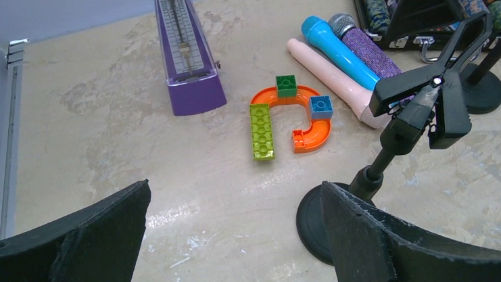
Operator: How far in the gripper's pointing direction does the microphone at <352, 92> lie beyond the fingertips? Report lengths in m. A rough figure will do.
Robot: 0.28 m from the fingertips.
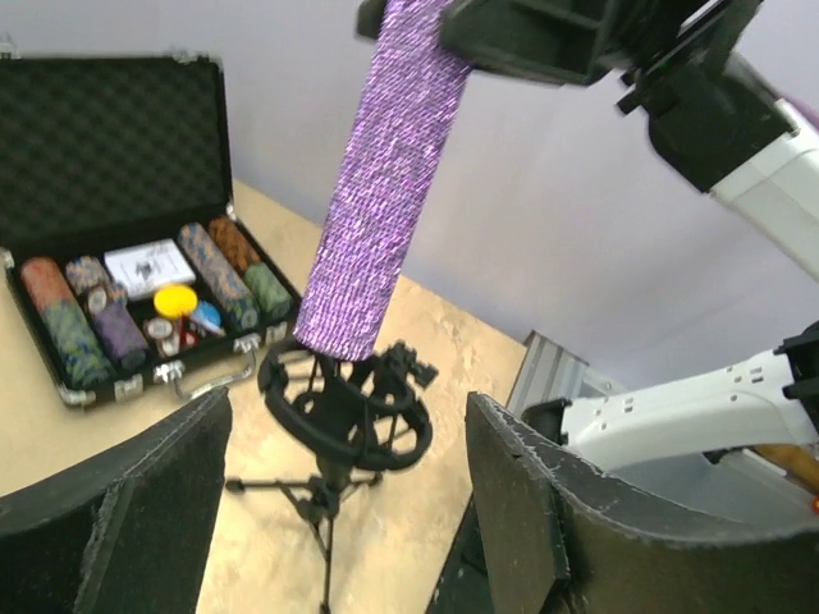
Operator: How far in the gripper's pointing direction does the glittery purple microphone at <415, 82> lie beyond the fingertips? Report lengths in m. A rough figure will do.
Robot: 0.12 m from the fingertips.
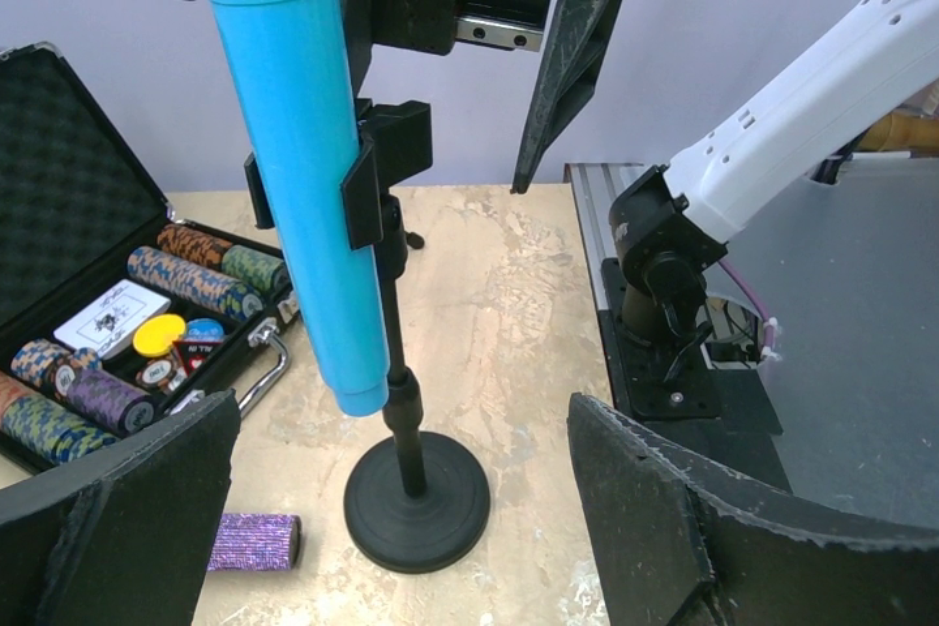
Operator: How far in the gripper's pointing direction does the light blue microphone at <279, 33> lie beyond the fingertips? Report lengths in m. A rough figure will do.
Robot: 0.07 m from the fingertips.
